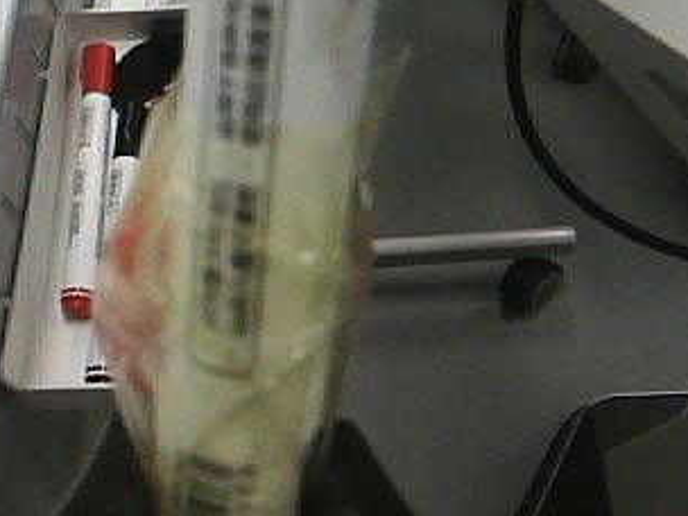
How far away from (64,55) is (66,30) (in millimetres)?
15

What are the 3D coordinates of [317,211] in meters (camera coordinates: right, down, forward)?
(-0.002, -0.004, 0.088)

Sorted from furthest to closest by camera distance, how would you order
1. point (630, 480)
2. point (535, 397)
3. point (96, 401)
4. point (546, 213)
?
1. point (546, 213)
2. point (535, 397)
3. point (630, 480)
4. point (96, 401)

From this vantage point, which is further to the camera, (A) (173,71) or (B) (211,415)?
(A) (173,71)

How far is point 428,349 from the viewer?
3.832ft

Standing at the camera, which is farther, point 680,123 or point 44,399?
point 680,123

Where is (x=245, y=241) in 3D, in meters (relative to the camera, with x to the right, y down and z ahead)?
(-0.008, -0.001, 0.088)

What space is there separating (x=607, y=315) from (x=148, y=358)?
3.596ft

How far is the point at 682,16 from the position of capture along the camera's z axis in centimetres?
47.0

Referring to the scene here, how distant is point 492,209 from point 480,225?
23mm

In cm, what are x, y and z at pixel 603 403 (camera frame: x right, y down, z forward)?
(23.5, 13.2, 106.5)

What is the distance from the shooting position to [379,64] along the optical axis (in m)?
0.099

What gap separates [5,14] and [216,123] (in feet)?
1.020

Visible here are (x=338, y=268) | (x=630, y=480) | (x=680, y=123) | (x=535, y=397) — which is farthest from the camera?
(x=535, y=397)

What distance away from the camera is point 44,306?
0.482 m

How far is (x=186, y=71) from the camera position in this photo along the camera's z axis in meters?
0.083

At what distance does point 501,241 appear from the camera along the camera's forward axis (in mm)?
1172

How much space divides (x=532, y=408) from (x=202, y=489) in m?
1.055

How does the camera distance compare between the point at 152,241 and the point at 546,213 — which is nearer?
the point at 152,241

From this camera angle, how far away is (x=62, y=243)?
49.7 centimetres

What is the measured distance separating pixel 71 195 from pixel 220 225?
17.19 inches

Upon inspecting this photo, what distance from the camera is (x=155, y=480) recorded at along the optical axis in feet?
0.312

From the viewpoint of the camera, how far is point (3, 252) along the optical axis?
470 mm
